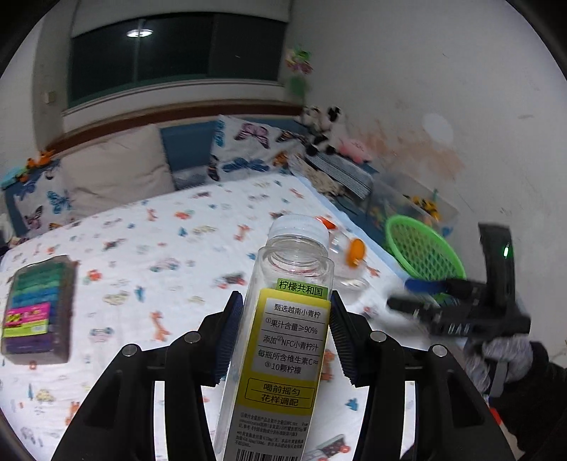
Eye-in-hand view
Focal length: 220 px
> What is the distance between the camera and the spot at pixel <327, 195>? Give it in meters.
1.174 m
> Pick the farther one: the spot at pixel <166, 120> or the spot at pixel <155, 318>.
The spot at pixel <166, 120>
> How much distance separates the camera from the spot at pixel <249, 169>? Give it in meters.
1.160 m
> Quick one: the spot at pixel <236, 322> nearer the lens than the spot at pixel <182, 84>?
Yes
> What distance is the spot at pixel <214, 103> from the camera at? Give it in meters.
1.341 m
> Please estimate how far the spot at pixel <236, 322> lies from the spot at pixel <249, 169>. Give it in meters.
1.160 m
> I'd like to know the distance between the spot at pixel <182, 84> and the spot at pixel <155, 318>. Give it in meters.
1.884 m
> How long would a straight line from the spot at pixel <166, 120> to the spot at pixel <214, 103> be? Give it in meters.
0.403 m
